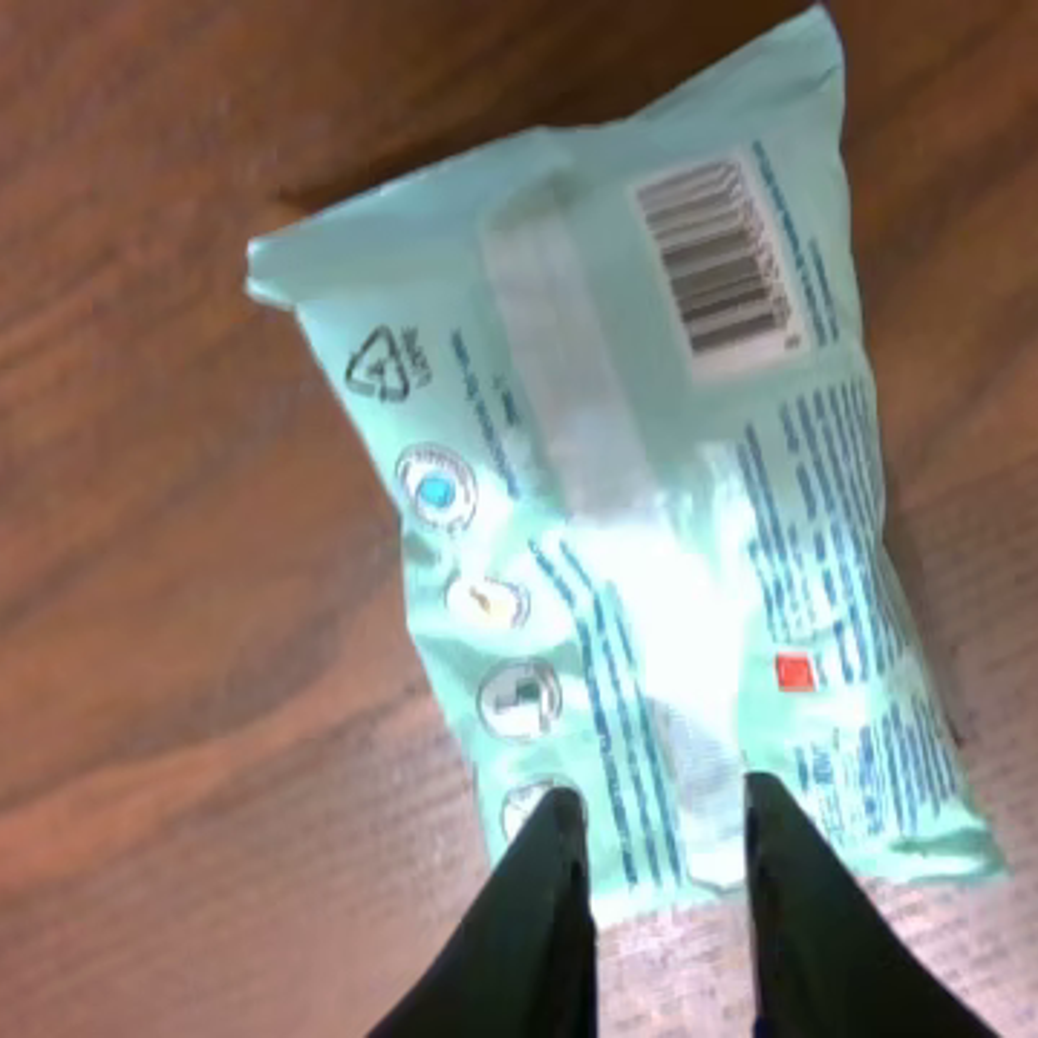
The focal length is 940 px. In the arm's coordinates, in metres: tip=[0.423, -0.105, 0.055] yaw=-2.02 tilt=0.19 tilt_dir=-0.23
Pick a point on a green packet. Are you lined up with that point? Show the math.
Green packet: at (572, 304)
Going straight down, the gripper lands at: (649, 694)
Offset right in the picture: about -0.010 m
Offset up in the picture: about 0.054 m
Picture right, in the arm's axes = (cos(yaw), sin(yaw)) = (cos(-2.02), sin(-2.02)) = (-0.434, -0.901)
Picture up, in the arm's axes = (-sin(yaw), cos(yaw)) = (0.901, -0.434)
Move = offset right * picture right + offset up * picture up = -0.010 * (-0.434, -0.901) + 0.054 * (0.901, -0.434) = (0.053, -0.014) m
New position = tip + move = (0.423, -0.105) + (0.053, -0.014) = (0.476, -0.119) m
Distance to move = sqrt(0.053^2 + (-0.014)^2) = 0.055 m
Lined up (within 0.02 m)? 0.055 >= 0.02, so no
